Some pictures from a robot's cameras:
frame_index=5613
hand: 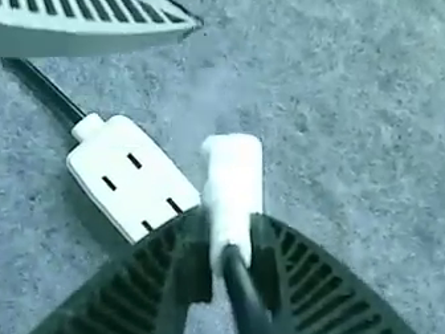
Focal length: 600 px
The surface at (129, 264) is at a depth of 11cm.
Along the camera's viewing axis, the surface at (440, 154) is 23cm out.
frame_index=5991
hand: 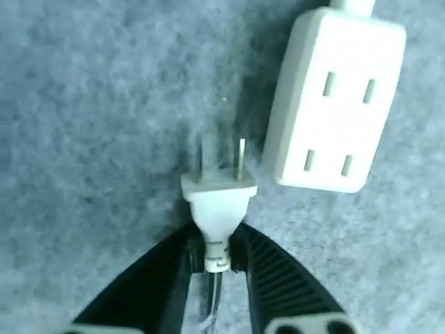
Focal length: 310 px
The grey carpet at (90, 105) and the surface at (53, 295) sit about 7cm from each other.
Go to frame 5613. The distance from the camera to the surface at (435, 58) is 23cm.
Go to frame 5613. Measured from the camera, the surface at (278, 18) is 23cm away.
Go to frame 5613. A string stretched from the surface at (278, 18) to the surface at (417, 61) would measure 6cm.
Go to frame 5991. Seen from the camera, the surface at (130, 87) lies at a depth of 9cm.
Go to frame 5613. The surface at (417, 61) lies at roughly 23cm from the camera.
